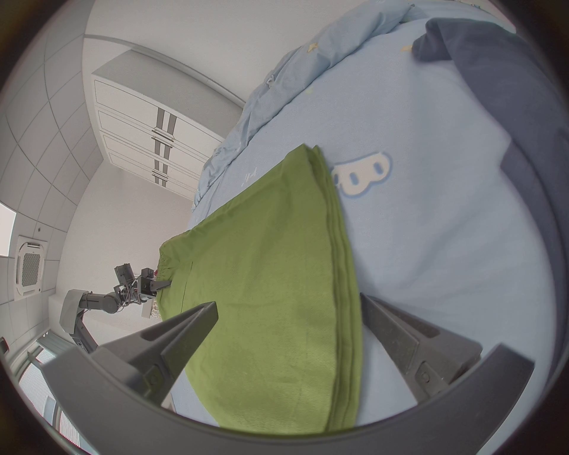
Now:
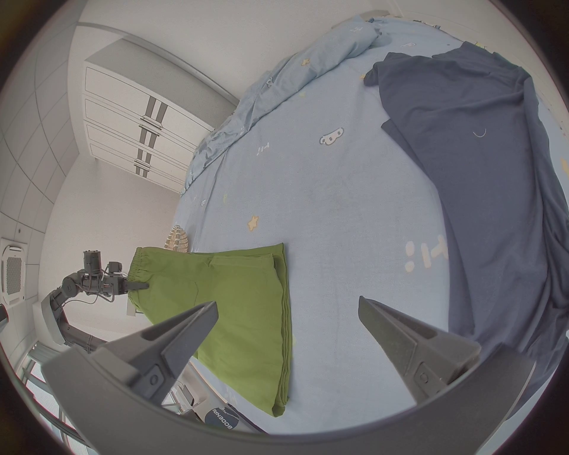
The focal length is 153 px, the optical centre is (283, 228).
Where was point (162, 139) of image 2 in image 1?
[176, 151]
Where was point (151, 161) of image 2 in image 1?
[168, 172]
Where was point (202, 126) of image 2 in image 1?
[215, 138]
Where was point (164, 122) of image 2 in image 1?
[176, 133]
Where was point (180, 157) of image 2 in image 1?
[196, 169]
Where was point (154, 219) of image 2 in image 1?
[173, 227]
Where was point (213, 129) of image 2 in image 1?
[225, 140]
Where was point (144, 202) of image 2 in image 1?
[164, 211]
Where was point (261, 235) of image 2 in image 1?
hidden
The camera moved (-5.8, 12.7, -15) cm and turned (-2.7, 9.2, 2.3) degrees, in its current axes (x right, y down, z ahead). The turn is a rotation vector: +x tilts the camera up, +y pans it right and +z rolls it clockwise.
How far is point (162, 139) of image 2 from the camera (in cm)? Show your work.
Same point in image 1: (176, 151)
Lens distortion: too large to triangulate
Depth by eye ~ 118.6 cm
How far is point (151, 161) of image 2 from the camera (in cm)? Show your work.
Same point in image 1: (168, 172)
Lens distortion: too large to triangulate
Depth by eye ~ 147.1 cm
